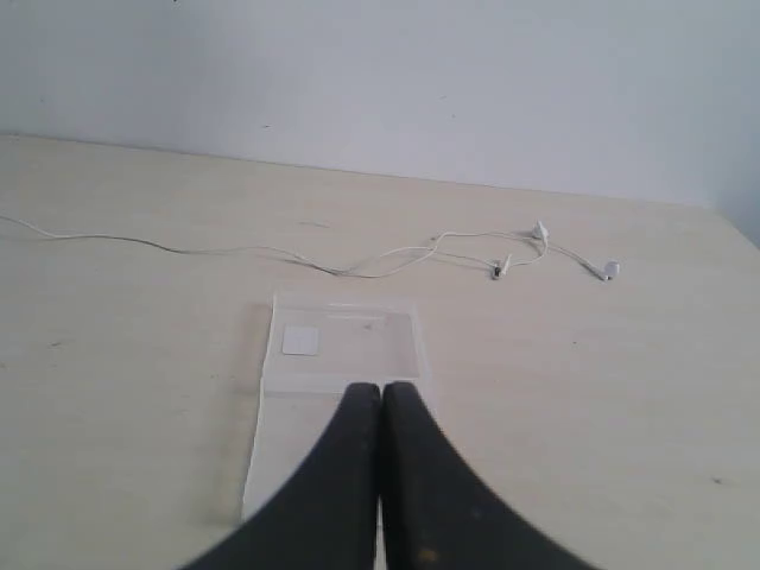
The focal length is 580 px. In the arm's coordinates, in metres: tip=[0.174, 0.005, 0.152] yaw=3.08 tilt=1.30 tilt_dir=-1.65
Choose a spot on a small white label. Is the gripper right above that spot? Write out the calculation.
Small white label: pixel (302, 339)
Going straight down, the gripper lands: below the image
Offset right in the image ≈ -0.037 m
Offset up in the image ≈ 0.240 m
Image right, in the arm's axes = (cos(yaw), sin(yaw)) = (cos(3.08), sin(3.08)) = (-0.998, 0.062)
Image up, in the arm's axes = (-sin(yaw), cos(yaw)) = (-0.062, -0.998)
Move = offset right * image right + offset up * image up = -0.037 * (-0.998, 0.062) + 0.240 * (-0.062, -0.998) = (0.022, -0.242) m
Goal = tip + move = (0.174, 0.005) + (0.022, -0.242) = (0.196, -0.237) m
Distance to move = sqrt(0.022^2 + (-0.242)^2) = 0.243 m
Lined up (within 0.02 m)? 0.243 >= 0.02, so no
